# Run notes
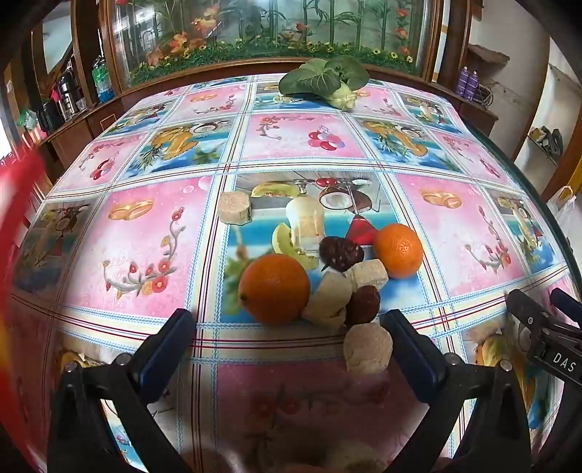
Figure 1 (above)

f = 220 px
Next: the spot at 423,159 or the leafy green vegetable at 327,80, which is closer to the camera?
the spot at 423,159
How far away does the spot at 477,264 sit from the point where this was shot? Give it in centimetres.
13.1 centimeters
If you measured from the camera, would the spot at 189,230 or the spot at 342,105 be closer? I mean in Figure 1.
the spot at 189,230
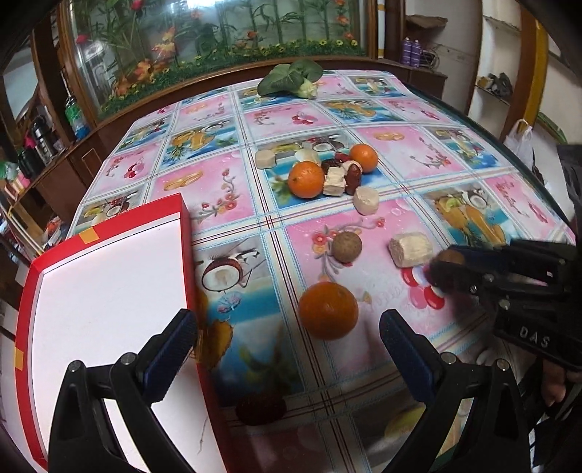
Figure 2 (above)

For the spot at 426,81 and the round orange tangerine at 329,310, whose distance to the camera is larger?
the spot at 426,81
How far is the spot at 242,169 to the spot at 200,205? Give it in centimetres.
6.7 centimeters
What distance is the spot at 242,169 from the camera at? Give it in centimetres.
24.5 centimeters
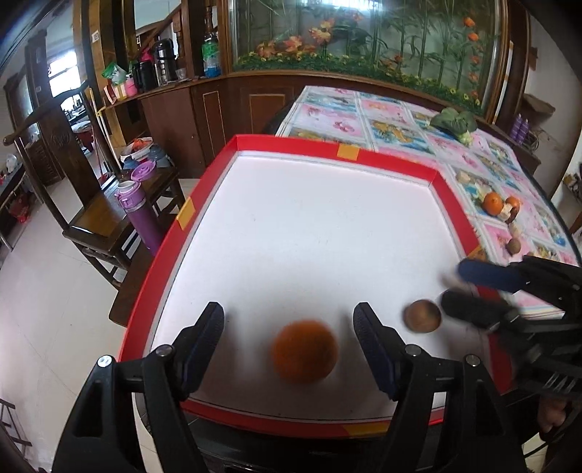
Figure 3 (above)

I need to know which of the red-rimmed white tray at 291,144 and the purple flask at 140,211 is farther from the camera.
the purple flask
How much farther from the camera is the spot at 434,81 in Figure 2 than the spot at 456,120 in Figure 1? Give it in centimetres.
65.1 centimeters
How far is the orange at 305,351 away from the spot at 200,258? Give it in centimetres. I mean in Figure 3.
10.3 centimeters
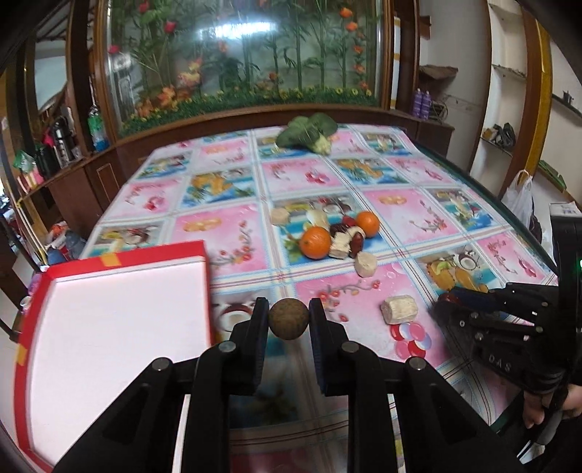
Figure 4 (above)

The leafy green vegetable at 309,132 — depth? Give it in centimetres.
43.9 centimeters
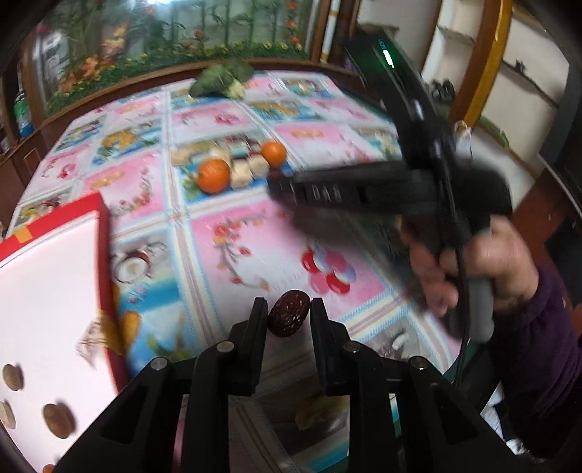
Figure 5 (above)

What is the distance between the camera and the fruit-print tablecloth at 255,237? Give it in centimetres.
17.9 centimeters
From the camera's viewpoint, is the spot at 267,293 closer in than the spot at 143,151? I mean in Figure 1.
yes
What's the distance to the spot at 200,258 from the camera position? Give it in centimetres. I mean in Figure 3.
15.9 centimeters
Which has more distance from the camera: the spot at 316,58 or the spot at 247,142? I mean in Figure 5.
the spot at 316,58
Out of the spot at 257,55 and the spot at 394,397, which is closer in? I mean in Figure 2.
the spot at 394,397
